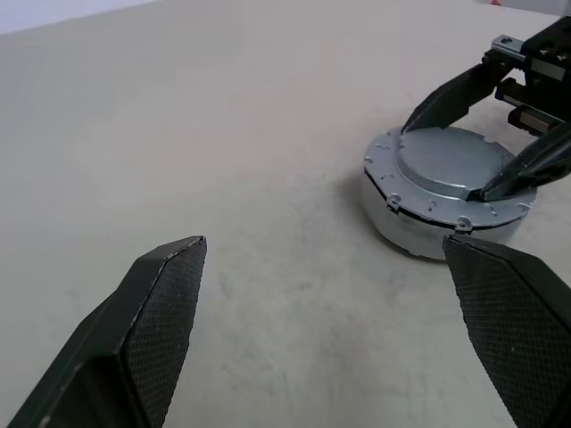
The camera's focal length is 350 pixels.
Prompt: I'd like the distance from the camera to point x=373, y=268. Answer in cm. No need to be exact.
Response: Roughly 19 centimeters.

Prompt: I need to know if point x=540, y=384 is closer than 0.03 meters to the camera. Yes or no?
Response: no

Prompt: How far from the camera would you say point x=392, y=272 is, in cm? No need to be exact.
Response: It's 19 centimeters away.

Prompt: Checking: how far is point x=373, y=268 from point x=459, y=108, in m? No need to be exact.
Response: Best guess: 0.12 meters.

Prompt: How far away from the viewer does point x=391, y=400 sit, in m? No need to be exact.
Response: Approximately 0.14 meters.

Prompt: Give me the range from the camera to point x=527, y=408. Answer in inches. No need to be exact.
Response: It's about 3 inches away.

